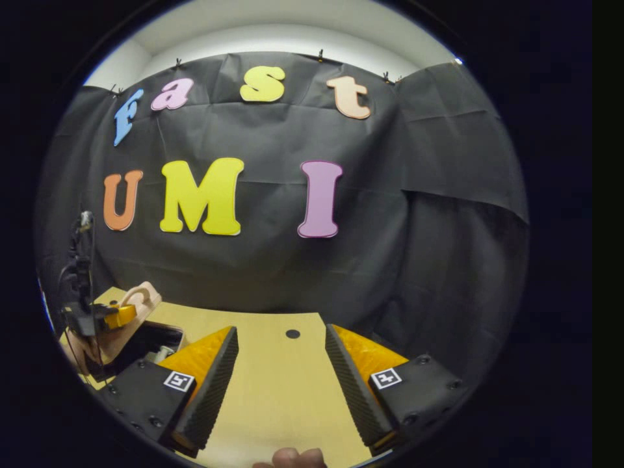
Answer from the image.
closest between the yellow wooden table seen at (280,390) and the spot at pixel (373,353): the spot at pixel (373,353)
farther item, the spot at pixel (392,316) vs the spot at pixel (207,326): the spot at pixel (392,316)
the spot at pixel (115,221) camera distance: 693 mm
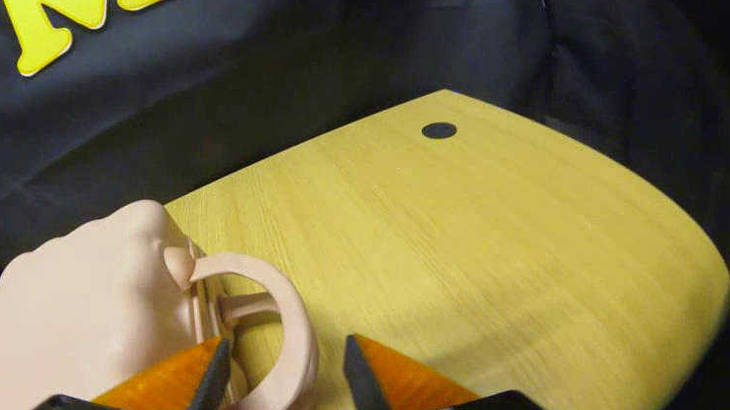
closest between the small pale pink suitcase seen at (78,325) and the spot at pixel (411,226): the small pale pink suitcase seen at (78,325)
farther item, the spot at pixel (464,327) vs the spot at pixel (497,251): the spot at pixel (497,251)
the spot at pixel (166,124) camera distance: 374 mm
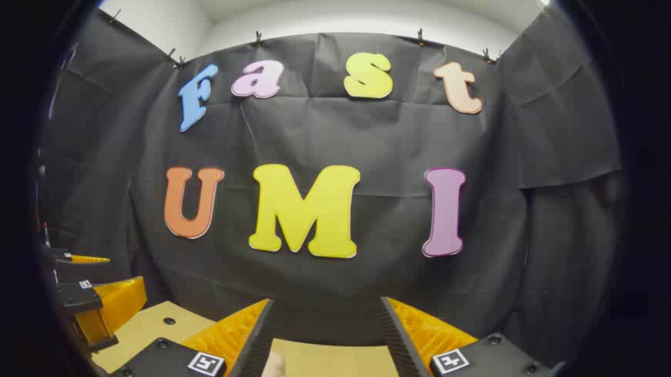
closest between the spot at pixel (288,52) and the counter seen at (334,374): the counter seen at (334,374)
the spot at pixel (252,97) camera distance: 993 mm
